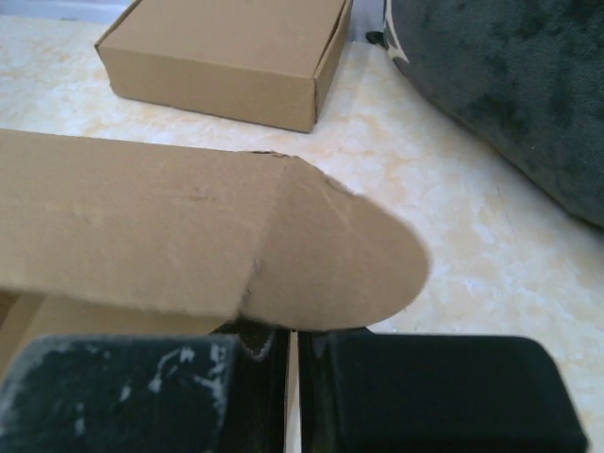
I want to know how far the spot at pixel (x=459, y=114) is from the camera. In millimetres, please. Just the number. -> 360
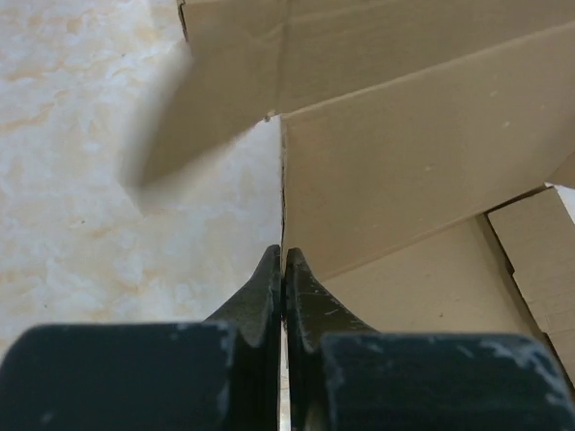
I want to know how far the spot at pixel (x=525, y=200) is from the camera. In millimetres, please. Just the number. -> 334
